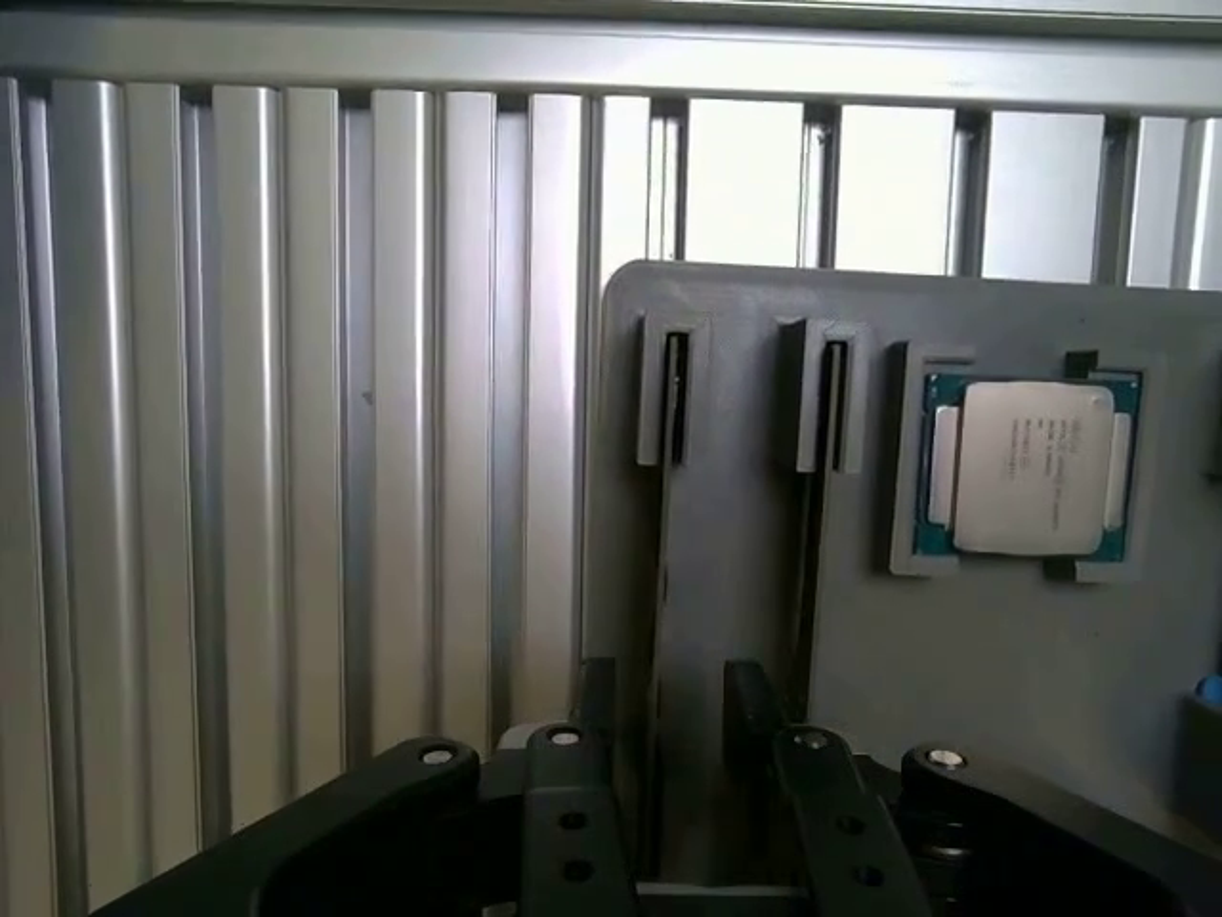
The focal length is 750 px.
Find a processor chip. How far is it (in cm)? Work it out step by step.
Position in the image: (1033, 438)
Edges: (1027, 555), (1039, 382)
Size in pixels = √((1039 − 1027)² + (555 − 382)²) = 173 px
Actual size ≈ 4.2 cm
Depth = focal length × actual size / size in pixels = 750 × 4.2 / 173 = 18.2 cm
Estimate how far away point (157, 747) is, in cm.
20.4
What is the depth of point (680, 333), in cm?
16.7
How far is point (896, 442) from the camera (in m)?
0.18
